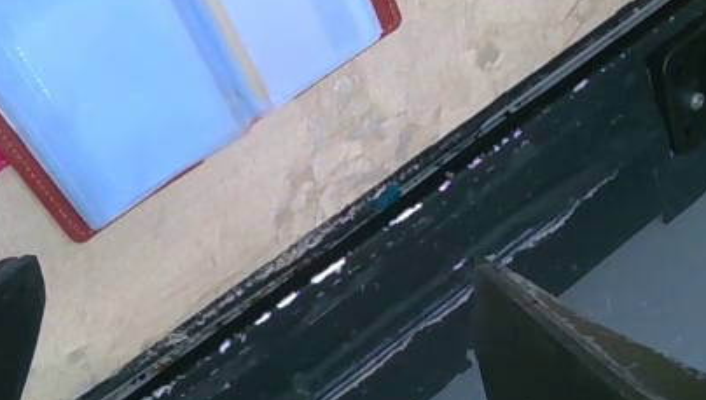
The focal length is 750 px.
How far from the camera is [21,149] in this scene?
0.25 m

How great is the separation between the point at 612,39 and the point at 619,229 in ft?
0.37

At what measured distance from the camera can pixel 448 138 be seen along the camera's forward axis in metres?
0.36

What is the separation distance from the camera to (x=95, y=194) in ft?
0.88

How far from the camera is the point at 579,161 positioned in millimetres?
406

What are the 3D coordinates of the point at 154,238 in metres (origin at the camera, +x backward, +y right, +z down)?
(-0.298, -0.080, 0.015)

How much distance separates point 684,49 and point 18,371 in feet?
1.23

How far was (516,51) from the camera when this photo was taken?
1.179 feet

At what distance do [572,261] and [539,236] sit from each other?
35mm

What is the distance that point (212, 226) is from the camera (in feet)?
1.02

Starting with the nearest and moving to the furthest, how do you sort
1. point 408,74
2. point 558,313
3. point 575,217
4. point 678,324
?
1. point 558,313
2. point 408,74
3. point 575,217
4. point 678,324

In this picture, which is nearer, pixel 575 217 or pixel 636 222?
pixel 575 217

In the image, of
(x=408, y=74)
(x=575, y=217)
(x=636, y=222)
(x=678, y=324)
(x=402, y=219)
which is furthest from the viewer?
(x=678, y=324)

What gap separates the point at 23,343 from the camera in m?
0.13

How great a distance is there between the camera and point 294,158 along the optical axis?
318mm

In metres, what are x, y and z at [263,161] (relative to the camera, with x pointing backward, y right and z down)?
(-0.311, -0.038, -0.016)

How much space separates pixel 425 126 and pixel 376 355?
4.63 inches

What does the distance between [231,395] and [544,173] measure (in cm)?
19.2

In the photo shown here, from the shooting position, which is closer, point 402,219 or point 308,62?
point 308,62

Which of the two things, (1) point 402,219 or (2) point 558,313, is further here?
(1) point 402,219

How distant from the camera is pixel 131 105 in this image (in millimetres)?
260

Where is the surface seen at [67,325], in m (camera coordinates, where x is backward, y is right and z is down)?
(-0.293, -0.114, 0.050)
